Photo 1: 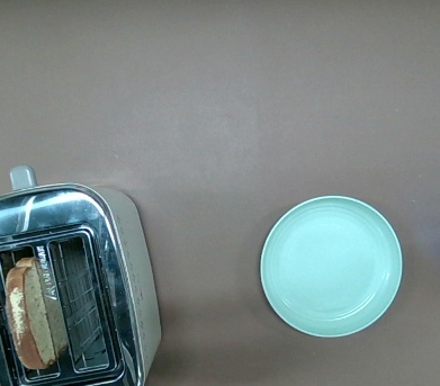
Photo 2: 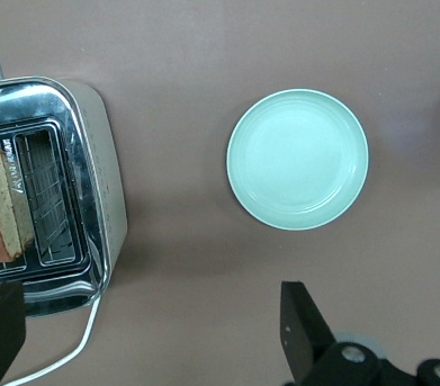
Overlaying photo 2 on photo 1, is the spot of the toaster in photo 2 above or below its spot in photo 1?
Above
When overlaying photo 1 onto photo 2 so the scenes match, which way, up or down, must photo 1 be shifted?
Up
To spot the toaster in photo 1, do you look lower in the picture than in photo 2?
Yes
